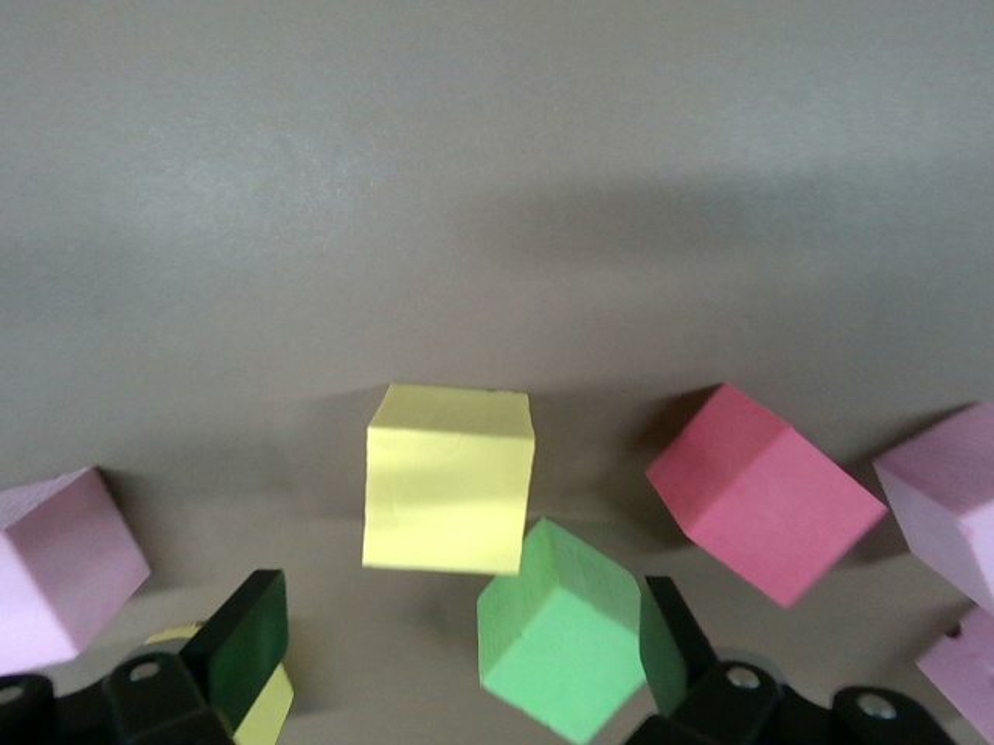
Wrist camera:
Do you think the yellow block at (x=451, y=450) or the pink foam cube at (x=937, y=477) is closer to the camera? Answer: the yellow block
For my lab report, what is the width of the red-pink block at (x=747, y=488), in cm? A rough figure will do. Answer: 6 centimeters
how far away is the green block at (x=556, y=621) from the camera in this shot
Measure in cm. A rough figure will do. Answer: 25 centimeters
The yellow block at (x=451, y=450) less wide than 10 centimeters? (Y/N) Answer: Y
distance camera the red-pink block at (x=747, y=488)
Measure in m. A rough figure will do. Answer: 0.24 meters
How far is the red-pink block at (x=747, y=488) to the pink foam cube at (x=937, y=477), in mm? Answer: 106 millimeters
